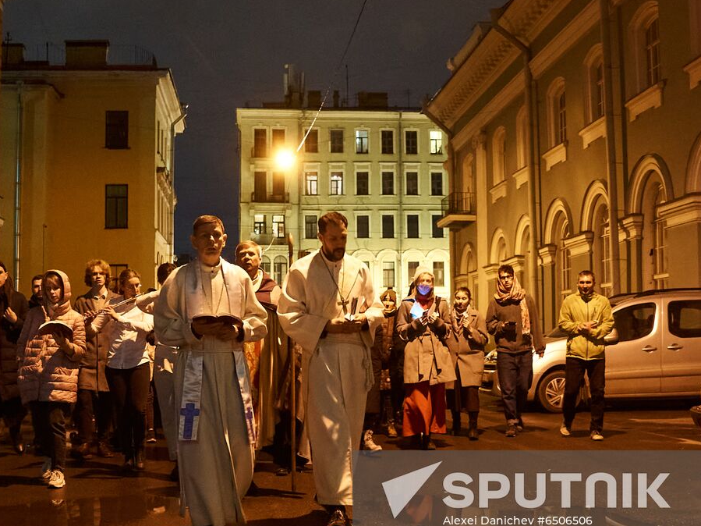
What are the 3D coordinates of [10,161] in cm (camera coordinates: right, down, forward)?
(-1444, -432, 4462)

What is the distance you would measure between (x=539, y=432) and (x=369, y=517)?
5956 mm

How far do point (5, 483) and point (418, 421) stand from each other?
4082 millimetres

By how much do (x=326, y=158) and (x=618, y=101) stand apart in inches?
1804

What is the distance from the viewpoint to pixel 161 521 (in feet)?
23.2

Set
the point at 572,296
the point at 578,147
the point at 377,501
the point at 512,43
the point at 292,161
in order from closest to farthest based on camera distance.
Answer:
the point at 377,501
the point at 572,296
the point at 578,147
the point at 512,43
the point at 292,161

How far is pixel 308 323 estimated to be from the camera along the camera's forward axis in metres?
7.04

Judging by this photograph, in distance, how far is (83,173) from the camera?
149 feet

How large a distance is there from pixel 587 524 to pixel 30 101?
41334 millimetres

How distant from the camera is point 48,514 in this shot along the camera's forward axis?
7307mm

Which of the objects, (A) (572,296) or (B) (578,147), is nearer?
(A) (572,296)

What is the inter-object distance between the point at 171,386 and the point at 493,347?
14779 mm

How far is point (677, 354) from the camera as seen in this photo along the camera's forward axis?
1518 cm

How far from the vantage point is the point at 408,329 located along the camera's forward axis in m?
10.7

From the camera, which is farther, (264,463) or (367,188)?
(367,188)

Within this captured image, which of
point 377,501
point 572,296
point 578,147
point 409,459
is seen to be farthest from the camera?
point 578,147

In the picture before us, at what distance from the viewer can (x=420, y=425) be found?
35.4 ft

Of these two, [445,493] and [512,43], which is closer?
[445,493]

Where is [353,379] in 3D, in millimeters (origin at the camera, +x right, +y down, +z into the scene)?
(19, 767, 7010)

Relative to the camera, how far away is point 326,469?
22.0ft

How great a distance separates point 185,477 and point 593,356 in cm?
667

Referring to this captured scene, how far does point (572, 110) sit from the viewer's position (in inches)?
971

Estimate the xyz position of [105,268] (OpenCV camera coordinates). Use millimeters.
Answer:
(-2343, 56, 10098)
